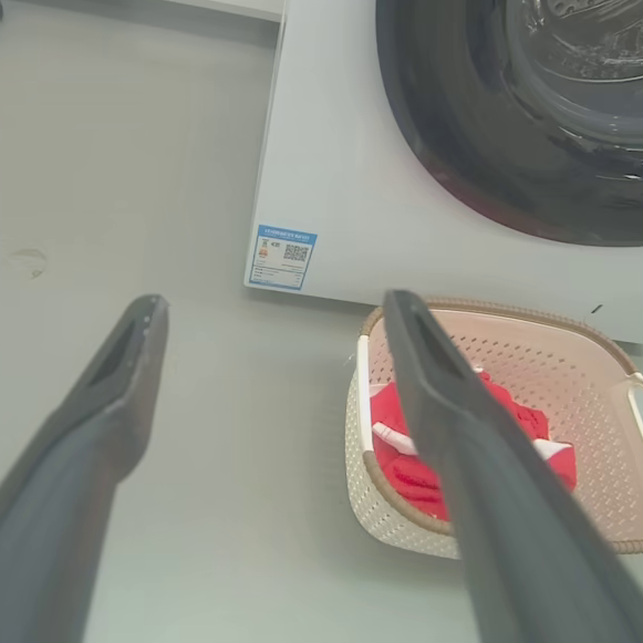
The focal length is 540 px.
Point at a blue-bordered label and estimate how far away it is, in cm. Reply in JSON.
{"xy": [282, 253], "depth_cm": 64.5}
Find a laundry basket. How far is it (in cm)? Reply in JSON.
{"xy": [568, 373], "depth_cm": 61.1}
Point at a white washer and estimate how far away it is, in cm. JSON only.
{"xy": [361, 229], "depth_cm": 60.3}
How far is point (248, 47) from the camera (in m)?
1.146
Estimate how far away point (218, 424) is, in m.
0.601
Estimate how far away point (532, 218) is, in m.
0.514
